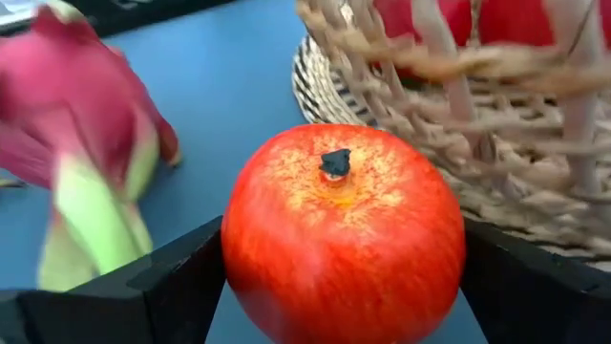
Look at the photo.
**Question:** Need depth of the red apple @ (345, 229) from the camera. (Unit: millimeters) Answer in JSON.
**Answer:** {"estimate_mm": 75}

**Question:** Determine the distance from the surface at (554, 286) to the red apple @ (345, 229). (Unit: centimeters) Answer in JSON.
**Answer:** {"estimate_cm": 4.4}

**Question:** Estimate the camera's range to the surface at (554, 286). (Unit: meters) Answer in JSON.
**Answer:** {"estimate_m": 0.063}

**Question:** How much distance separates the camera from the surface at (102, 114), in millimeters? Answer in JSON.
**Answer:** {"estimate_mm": 145}

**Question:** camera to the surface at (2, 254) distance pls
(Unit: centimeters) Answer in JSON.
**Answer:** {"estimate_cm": 17.3}

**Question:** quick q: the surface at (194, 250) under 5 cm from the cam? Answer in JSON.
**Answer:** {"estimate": false}

